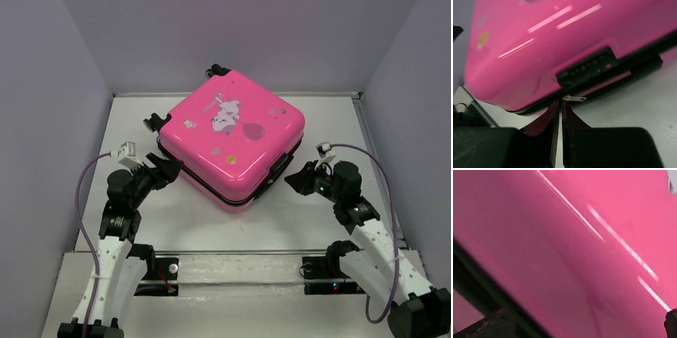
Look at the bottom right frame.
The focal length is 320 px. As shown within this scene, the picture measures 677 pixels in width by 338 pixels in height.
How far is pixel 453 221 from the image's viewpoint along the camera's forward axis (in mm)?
218

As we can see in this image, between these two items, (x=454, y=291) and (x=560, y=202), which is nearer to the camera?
(x=560, y=202)

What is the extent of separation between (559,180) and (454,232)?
8.5cm

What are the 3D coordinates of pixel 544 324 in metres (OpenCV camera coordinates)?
(-0.016, 0.053, 0.241)

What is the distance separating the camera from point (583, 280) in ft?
0.67

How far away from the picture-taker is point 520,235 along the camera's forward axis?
0.666 ft

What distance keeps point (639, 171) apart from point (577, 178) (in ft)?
0.24

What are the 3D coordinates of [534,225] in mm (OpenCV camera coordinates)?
(-18, -17, 195)

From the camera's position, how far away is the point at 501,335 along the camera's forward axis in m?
0.13

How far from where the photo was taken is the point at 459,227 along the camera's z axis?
21.9 centimetres

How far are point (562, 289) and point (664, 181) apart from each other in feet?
0.42

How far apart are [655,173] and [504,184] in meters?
0.13

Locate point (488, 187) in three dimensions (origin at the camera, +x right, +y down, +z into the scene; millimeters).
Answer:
(-44, -38, 192)

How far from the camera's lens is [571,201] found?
0.19 m

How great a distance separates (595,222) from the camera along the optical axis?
19.1 cm

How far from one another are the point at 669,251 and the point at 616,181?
0.211ft

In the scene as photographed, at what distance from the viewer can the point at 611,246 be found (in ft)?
0.64

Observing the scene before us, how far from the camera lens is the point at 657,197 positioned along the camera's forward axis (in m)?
0.24

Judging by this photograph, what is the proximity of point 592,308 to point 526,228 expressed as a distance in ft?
0.23
